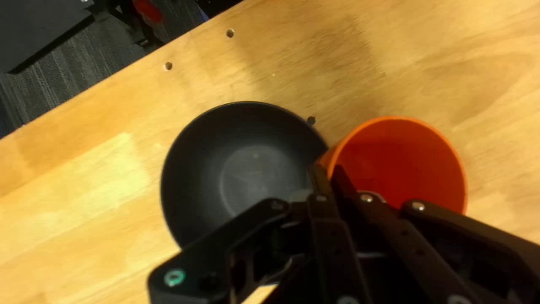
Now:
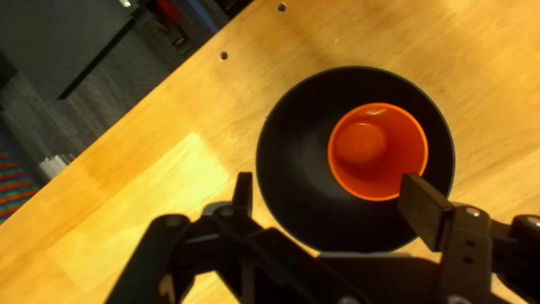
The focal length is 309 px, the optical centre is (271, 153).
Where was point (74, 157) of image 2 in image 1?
hidden
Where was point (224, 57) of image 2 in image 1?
[169, 68]
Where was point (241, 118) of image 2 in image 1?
[173, 128]
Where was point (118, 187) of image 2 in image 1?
[44, 170]
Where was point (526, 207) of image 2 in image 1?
hidden
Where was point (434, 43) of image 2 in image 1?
[361, 97]
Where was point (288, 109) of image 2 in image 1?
[206, 130]
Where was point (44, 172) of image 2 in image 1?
hidden
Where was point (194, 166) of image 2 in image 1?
[120, 164]
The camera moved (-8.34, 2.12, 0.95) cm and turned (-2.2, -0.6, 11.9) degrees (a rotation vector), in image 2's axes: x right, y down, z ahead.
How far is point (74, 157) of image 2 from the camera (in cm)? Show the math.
Same point in image 1: hidden, so can't triangulate
Estimated depth ~ 126.6 cm
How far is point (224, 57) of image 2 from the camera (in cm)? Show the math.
Same point in image 1: (169, 68)
Lens distortion: small
Corrected for the turn = (169, 68) rotated by (2.2, 0.6, -11.9) degrees = (155, 78)
Parallax in x = 155 - 224 = -69 px
Pixels from centre = 155 - 271 = -116 px
Depth = (focal length * move right - pixels from centre * move ahead) / parallax = (309 * (-8.34) - (-116) * 0.95) / (-69) = (-2577.06 - (-110.2)) / (-69) = -2466.86 / (-69) = 35.8 cm
